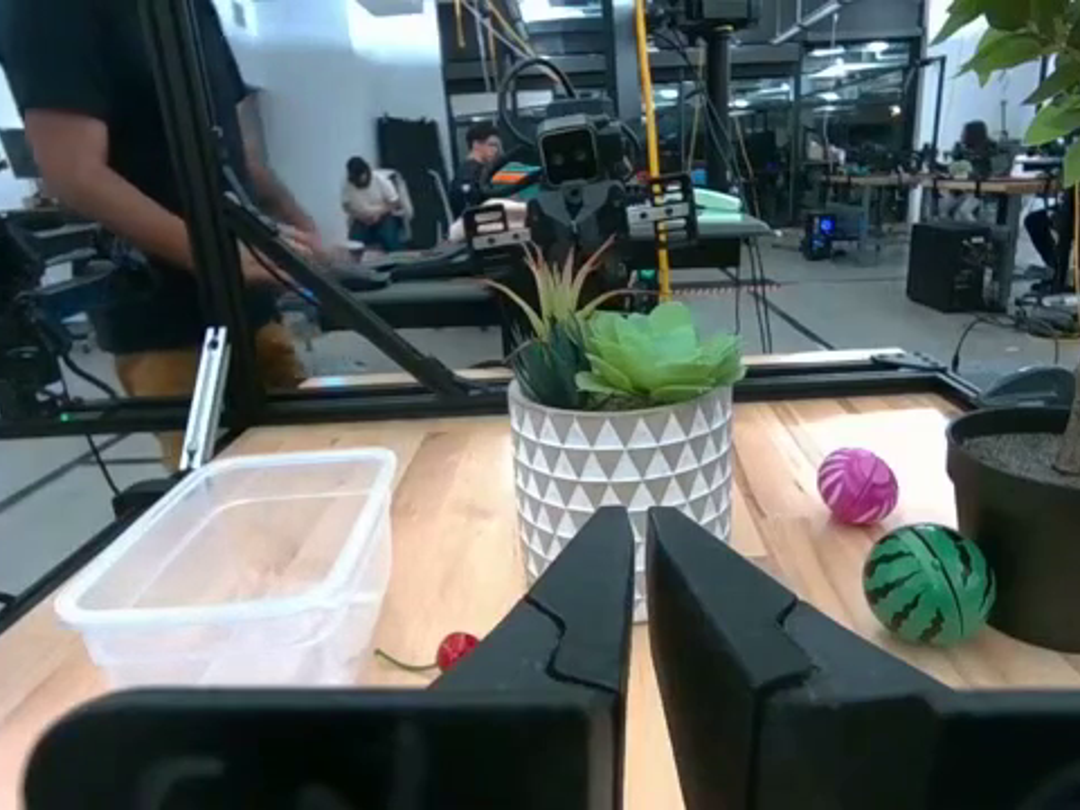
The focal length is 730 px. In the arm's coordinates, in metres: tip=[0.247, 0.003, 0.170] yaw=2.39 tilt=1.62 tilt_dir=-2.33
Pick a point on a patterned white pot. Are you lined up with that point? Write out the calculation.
Patterned white pot: at (635, 460)
Going straight down, the gripper lands: below the image
Offset right in the image ≈ 0.016 m
Offset up in the image ≈ 0.264 m
Image right, in the arm's axes = (cos(yaw), sin(yaw)) = (cos(2.39), sin(2.39)) = (-0.731, 0.683)
Image up, in the arm's axes = (-sin(yaw), cos(yaw)) = (-0.683, -0.731)
Move = offset right · image right + offset up · image up = 0.016 · (-0.731, 0.683) + 0.264 · (-0.683, -0.731) = (-0.192, -0.182) m
Target = tip + move = (0.247, 0.003) + (-0.192, -0.182) = (0.055, -0.179) m
Distance to move = √((-0.192)² + (-0.182)²) = 0.265 m
Lined up (within 0.02 m)? 0.265 ≥ 0.02, so no
